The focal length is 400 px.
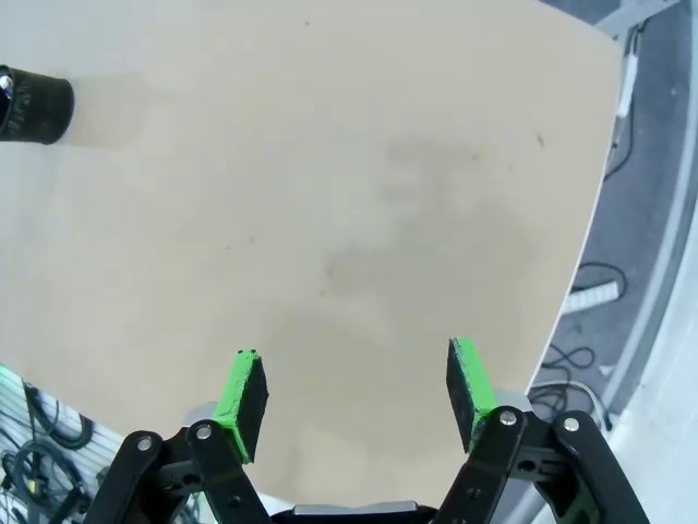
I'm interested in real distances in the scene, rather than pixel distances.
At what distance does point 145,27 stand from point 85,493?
2.737 ft

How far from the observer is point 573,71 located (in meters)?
0.30

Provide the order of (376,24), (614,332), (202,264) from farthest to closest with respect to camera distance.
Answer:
(614,332)
(202,264)
(376,24)

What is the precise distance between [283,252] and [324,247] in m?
0.04

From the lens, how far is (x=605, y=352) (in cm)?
127.6

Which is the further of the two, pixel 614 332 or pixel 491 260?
pixel 614 332

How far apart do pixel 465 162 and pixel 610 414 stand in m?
1.55

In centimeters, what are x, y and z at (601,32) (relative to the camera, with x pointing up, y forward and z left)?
(23.8, 28.5, -25.2)

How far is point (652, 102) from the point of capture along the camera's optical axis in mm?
1061

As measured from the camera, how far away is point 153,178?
347mm

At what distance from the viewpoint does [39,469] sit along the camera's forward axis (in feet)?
1.97

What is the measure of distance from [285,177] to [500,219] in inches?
7.65

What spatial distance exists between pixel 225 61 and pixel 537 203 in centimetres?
31.5

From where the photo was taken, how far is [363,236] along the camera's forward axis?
34.5 centimetres

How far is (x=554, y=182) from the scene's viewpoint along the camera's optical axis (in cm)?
32.2

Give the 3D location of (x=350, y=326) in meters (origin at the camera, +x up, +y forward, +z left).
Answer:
(-0.053, 0.362, -0.001)

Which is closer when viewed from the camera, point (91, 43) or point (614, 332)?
point (91, 43)

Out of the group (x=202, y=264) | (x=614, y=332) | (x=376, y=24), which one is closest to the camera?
(x=376, y=24)

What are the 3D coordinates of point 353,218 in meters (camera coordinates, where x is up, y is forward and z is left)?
(0.044, 0.342, -0.004)

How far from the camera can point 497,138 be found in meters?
0.32

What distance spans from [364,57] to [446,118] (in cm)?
9.0

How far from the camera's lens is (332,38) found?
12.24 inches

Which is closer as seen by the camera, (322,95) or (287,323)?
(322,95)
